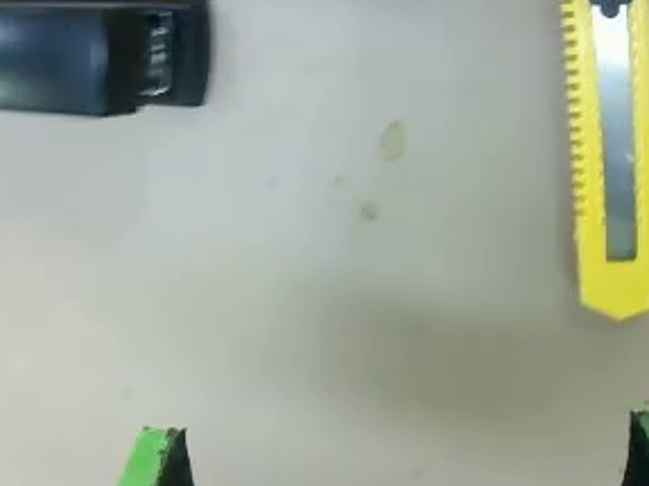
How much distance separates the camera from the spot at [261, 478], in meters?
0.275

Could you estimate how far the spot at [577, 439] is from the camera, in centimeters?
25.1

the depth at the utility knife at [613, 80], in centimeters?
21.3

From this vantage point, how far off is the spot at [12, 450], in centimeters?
29.3

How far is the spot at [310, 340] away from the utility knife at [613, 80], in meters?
0.122

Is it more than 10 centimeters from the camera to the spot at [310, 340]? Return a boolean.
true

